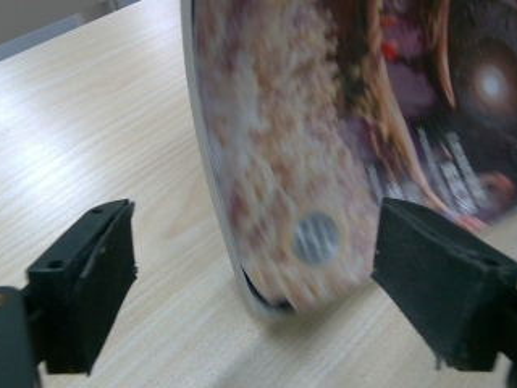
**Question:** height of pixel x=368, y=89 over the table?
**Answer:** Roughly 2.3in.

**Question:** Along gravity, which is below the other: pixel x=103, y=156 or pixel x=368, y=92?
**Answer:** Pixel x=103, y=156.

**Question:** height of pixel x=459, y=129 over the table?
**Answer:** Roughly 1.2in.

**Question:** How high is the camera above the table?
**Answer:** Roughly 6.1in.

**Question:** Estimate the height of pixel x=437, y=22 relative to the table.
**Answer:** Roughly 2.9in.

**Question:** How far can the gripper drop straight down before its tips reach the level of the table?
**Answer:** Roughly 2.5in.

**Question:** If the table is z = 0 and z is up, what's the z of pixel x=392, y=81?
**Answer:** Roughly 2.3in.

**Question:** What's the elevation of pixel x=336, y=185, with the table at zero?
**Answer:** Roughly 1.3in.

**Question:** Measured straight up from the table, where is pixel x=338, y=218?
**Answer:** Roughly 0.9in.

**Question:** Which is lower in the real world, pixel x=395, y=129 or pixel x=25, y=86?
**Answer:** Pixel x=25, y=86.

